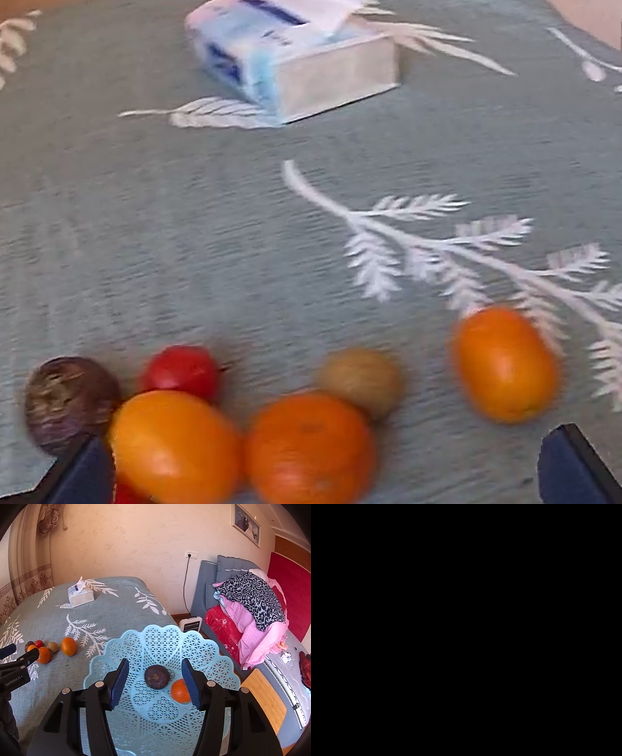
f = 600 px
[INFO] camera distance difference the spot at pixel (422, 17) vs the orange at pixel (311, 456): 13 in.
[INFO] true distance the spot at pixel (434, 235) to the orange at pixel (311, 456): 6 in.
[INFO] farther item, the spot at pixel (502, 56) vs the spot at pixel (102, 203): The spot at pixel (502, 56).
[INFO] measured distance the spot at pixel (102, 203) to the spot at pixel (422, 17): 13 in.
